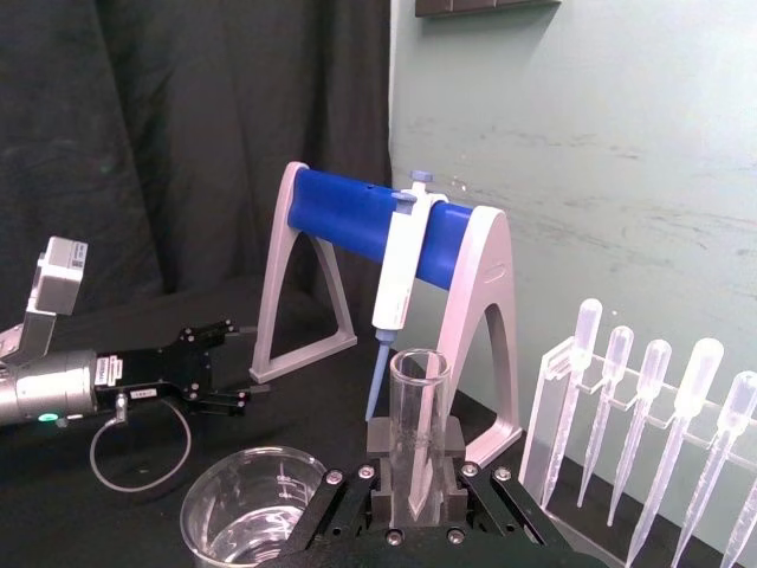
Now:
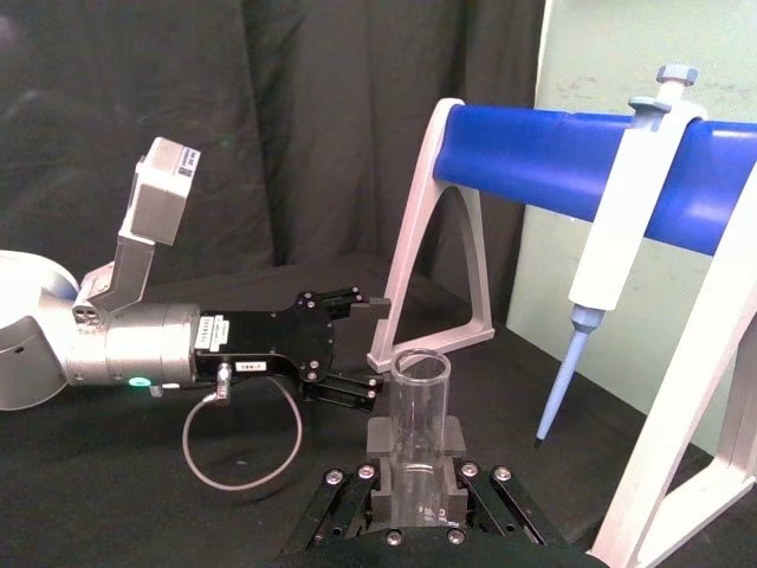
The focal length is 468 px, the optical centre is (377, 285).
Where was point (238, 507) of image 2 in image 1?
[142, 505]
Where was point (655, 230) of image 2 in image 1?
[422, 273]
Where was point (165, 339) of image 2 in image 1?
[67, 381]
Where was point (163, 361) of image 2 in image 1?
[68, 398]
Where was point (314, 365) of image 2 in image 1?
[194, 386]
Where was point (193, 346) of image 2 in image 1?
[93, 383]
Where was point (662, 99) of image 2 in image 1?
[413, 192]
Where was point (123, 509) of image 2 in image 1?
[40, 523]
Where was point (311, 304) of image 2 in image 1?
[191, 338]
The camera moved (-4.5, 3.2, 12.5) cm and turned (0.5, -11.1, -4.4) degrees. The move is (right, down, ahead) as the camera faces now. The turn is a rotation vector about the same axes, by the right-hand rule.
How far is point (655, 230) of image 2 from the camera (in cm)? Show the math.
Match in image 1: (422, 273)
Lens distortion: small
With the camera's turn undone = (422, 273) rotated by (-0.5, 11.1, 4.4) degrees = (517, 284)
Parallax in x = 517 - 655 = -138 px
Pixels from centre = 517 - 377 = 140 px
Depth = (focal length * move right - pixels from centre * move ahead) / parallax = (468 * (-4.5) - 140 * 12.5) / (-138) = (-2106 - 1750) / (-138) = -3856 / (-138) = 27.9 cm
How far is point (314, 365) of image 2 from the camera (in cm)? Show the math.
Match in image 1: (194, 386)
Lens distortion: small
With the camera's turn undone = (194, 386) rotated by (-0.5, 11.1, 4.4) degrees = (285, 374)
Parallax in x = 285 - 314 = -29 px
Pixels from centre = 285 - 377 = -92 px
Depth = (focal length * move right - pixels from centre * move ahead) / parallax = (468 * (-4.5) - (-92) * 12.5) / (-29) = (-2106 - (-1150)) / (-29) = -956 / (-29) = 33.0 cm
